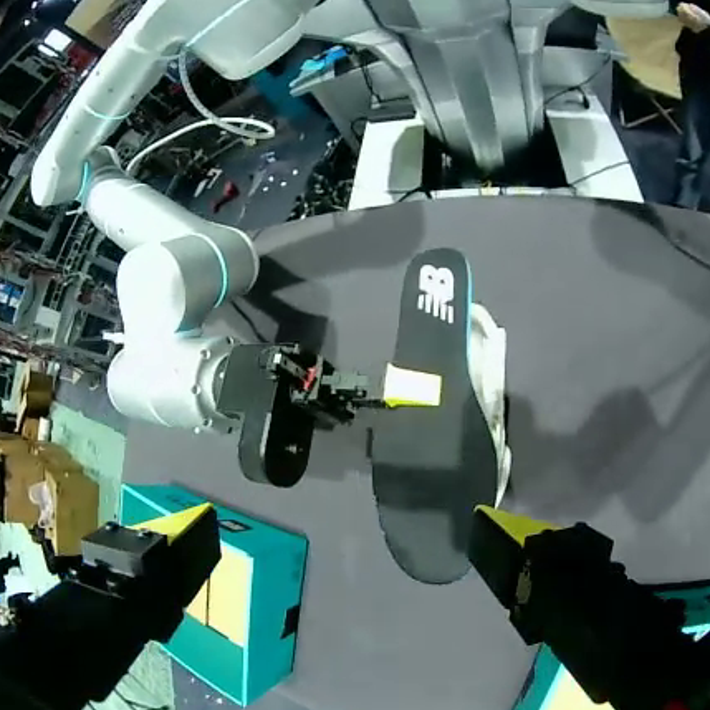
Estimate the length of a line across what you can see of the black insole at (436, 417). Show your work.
Real span: about 7.6 cm
Endpoints: (378, 417), (484, 417)
Apparent span = 484 - 378 = 106 px
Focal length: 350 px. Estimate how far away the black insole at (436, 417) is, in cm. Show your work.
Depth = focal length * real span / apparent span = 350 * 7.6 / 106 = 25.1 cm
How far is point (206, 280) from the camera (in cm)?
33.6
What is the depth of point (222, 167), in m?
2.260
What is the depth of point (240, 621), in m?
0.540
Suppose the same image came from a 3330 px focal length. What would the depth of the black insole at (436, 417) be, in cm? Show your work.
Depth = focal length * real span / apparent span = 3330 * 7.6 / 106 = 238.8 cm
